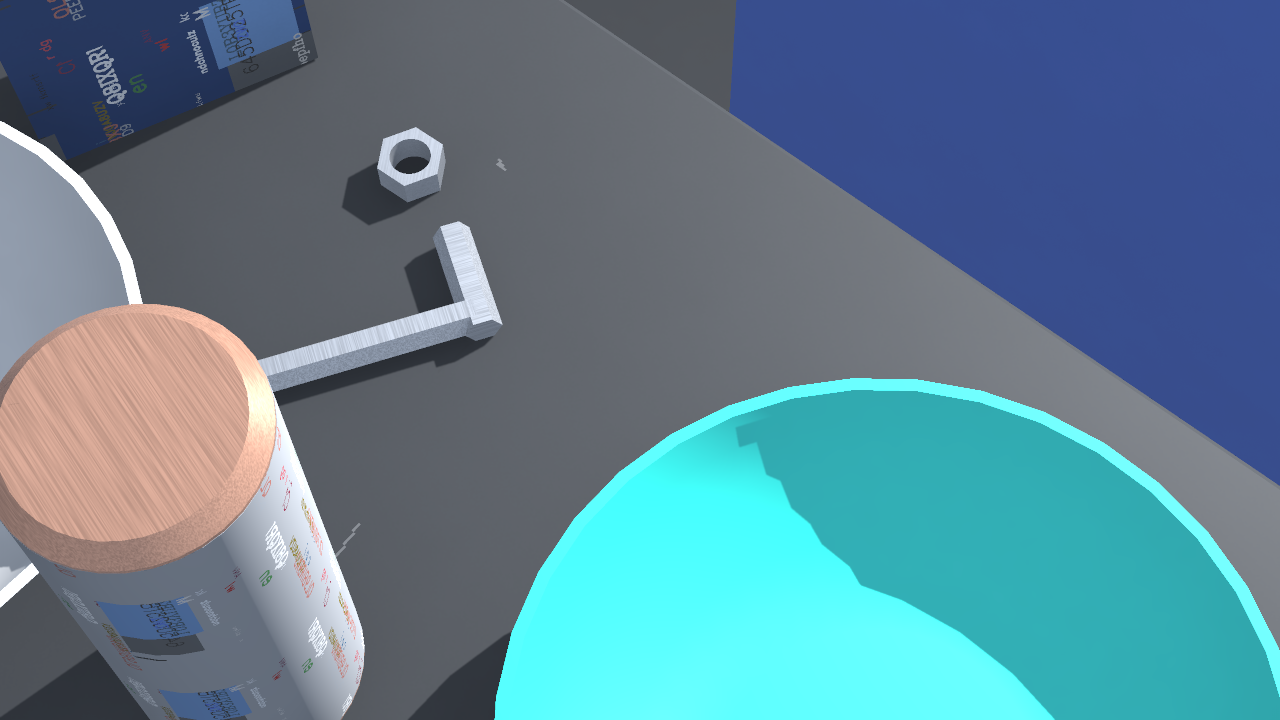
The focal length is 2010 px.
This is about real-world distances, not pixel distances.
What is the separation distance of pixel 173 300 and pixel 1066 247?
0.606 metres

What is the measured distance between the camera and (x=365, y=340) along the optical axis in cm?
50.6

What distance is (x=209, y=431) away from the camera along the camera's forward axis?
35.6 centimetres

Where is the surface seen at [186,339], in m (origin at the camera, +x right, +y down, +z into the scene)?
(-0.082, -0.004, 0.365)

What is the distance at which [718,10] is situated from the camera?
1641mm

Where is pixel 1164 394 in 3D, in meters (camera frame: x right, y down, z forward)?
(0.277, 0.018, 1.061)

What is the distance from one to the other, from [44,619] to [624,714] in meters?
0.142

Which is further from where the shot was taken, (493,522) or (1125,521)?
(493,522)

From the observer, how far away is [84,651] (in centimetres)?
47.8

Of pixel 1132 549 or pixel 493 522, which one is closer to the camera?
pixel 1132 549

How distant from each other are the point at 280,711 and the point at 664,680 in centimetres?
8.9

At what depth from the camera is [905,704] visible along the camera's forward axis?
46.7 cm

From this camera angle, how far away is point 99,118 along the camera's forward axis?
0.532 m

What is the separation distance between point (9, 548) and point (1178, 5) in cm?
55.1

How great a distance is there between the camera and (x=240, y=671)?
1.328 feet

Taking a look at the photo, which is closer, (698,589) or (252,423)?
(252,423)

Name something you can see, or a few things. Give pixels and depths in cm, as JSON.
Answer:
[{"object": "nut", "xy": [406, 149], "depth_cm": 53.7}, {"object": "can", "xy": [177, 518], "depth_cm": 34.9}]

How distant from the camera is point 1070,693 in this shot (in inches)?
18.39
